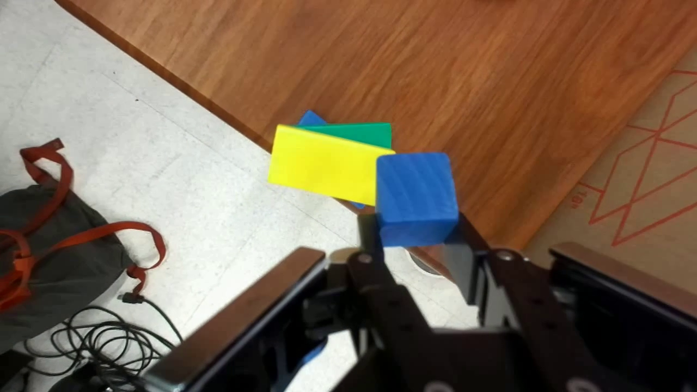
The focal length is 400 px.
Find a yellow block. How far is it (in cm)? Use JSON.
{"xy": [323, 164], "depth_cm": 19.0}
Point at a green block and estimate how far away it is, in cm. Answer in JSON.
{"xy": [366, 132], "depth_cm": 20.1}
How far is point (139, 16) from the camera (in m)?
0.222
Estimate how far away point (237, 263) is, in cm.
98.7
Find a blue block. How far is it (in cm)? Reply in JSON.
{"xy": [417, 211], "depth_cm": 15.9}
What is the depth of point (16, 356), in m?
0.955
